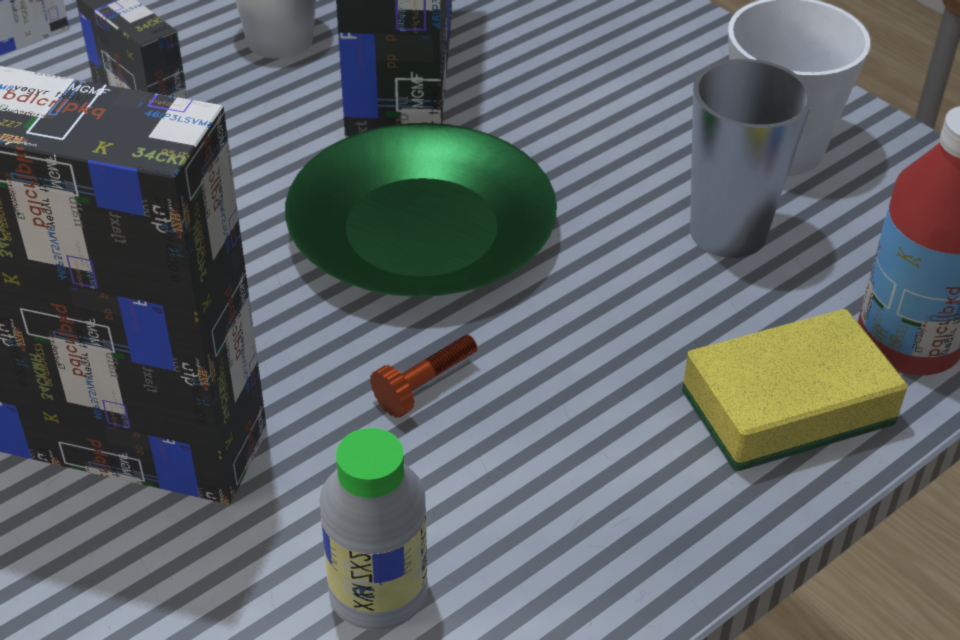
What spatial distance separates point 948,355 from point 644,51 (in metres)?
0.353

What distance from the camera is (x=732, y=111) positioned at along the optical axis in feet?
2.885

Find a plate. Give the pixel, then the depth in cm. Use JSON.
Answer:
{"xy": [420, 209], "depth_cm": 91.7}

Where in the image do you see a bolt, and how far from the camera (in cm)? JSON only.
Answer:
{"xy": [403, 384], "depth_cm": 77.8}

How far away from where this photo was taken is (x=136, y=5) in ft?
3.094

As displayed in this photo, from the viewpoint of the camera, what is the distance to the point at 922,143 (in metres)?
0.980

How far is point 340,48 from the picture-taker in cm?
92.8

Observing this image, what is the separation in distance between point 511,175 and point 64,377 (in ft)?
1.091

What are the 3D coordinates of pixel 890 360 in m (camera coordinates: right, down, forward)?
(0.233, 0.023, 0.822)

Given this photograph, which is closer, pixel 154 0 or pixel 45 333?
pixel 45 333

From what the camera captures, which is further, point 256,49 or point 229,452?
point 256,49

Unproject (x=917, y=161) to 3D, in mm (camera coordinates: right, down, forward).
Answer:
(232, -84, 768)

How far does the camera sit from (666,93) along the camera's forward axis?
40.07 inches

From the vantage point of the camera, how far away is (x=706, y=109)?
823 millimetres

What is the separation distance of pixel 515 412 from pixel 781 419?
145mm

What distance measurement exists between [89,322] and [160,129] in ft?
0.361

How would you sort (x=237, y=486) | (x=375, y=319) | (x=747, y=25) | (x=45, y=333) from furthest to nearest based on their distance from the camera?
(x=747, y=25), (x=375, y=319), (x=237, y=486), (x=45, y=333)

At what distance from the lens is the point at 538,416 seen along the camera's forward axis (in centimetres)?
79.7

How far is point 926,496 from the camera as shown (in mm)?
1818
